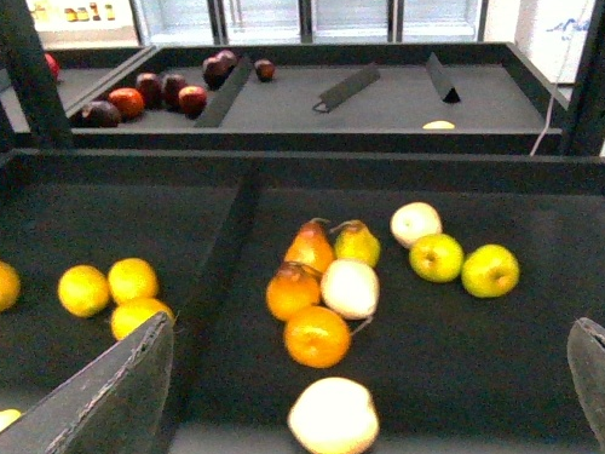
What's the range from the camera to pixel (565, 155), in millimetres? 863 mm
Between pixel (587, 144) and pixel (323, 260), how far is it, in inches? 21.9 in
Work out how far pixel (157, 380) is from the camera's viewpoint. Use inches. 3.6 in
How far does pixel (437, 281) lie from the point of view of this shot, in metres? 0.707 m
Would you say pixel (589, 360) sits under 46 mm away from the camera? no
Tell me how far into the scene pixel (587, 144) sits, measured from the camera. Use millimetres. 855 mm
